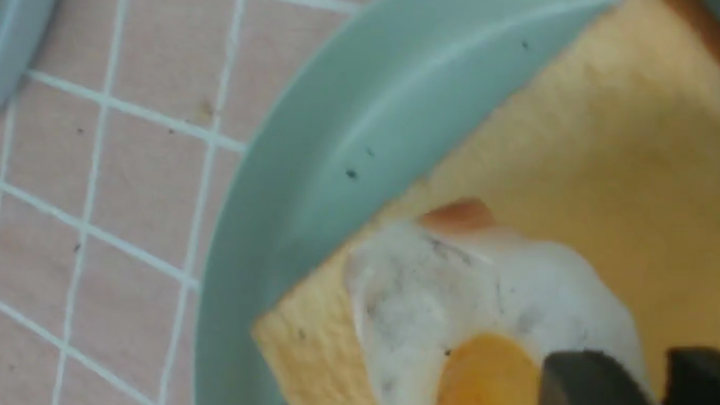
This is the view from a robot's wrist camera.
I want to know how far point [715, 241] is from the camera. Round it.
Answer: 6 inches
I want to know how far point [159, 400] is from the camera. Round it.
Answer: 10 inches
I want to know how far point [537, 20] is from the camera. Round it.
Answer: 7 inches
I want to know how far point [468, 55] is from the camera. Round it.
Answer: 8 inches
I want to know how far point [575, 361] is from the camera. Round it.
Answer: 4 inches
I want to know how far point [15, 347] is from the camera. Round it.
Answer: 12 inches
